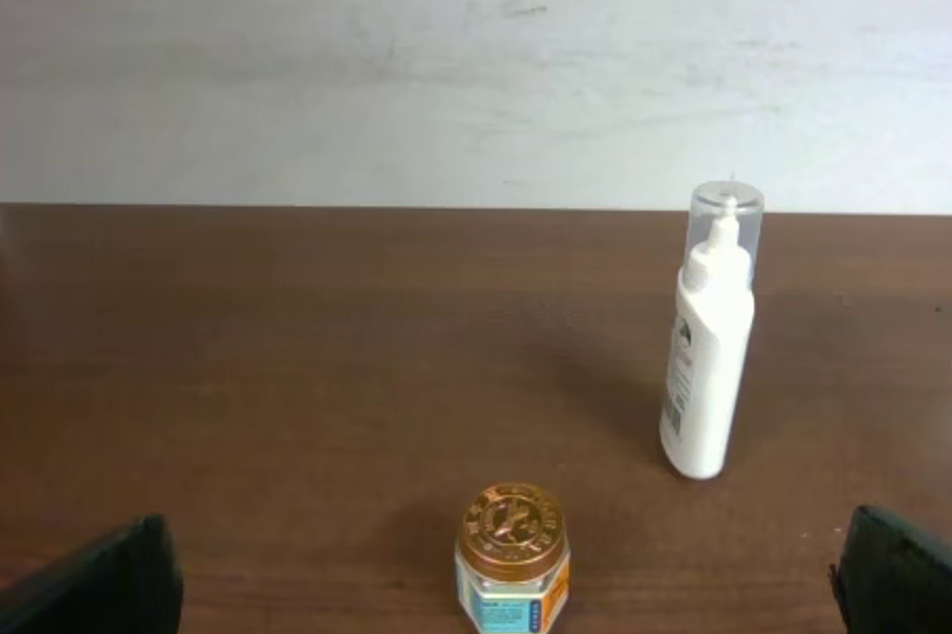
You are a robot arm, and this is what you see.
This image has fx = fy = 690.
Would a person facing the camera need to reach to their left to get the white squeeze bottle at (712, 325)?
yes
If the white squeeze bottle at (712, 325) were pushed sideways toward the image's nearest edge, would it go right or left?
right
